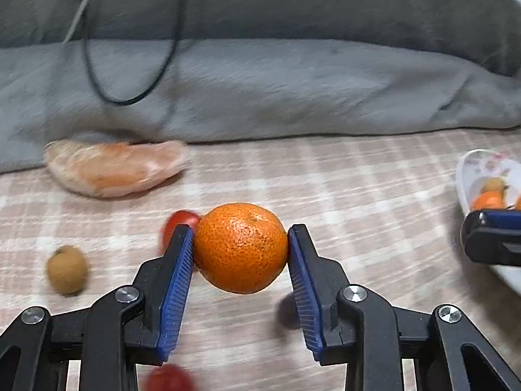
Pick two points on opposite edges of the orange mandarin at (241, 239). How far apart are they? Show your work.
Actual size ≈ 3.4 cm
Opposite edges: (241, 202), (241, 294)
Size in pixels = 294 - 202 = 92 px
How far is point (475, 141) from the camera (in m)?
0.336
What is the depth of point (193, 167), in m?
0.237
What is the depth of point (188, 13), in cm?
23.9
